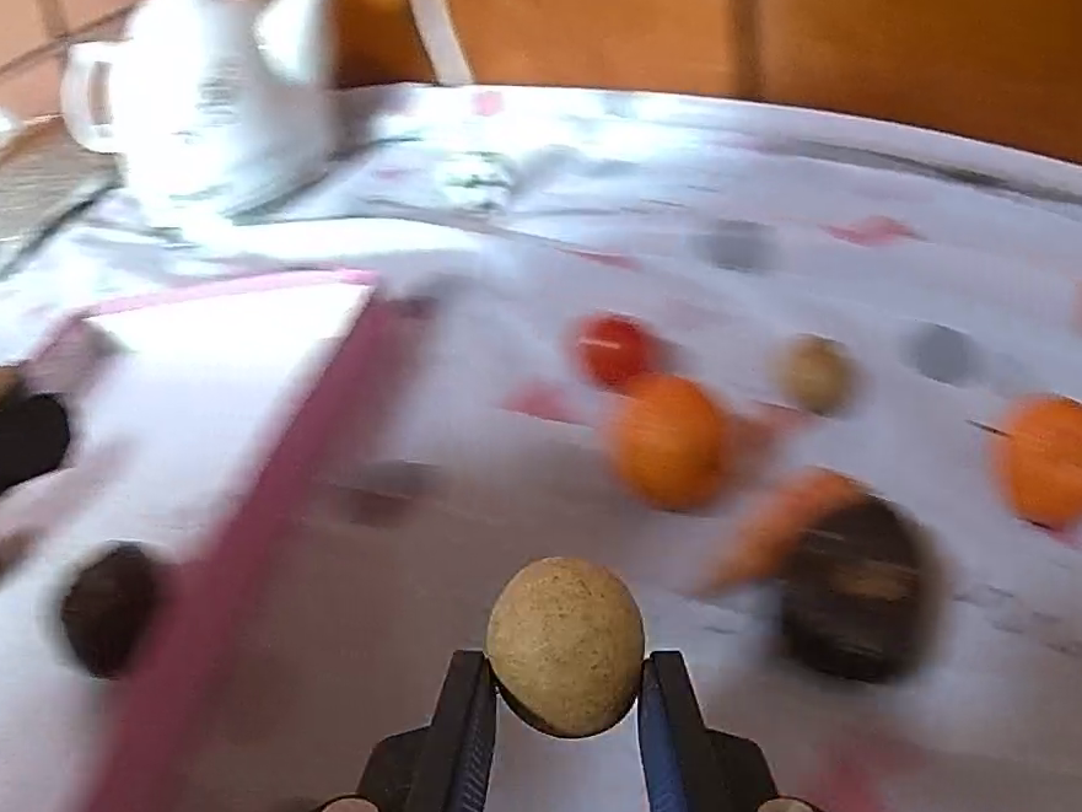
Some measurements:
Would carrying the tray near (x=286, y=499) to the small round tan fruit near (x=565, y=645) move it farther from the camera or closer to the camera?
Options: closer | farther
closer

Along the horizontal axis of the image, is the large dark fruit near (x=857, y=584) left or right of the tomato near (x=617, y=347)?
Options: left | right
right

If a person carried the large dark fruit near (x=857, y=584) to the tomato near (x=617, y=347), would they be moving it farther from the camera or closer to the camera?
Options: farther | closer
farther

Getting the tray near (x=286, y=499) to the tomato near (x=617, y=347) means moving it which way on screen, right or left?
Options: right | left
right

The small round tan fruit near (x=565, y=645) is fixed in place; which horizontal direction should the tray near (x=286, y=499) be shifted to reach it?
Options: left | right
right

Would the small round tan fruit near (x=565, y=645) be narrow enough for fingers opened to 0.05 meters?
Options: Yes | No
Yes

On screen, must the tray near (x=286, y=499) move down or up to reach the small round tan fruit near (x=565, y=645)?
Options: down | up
down

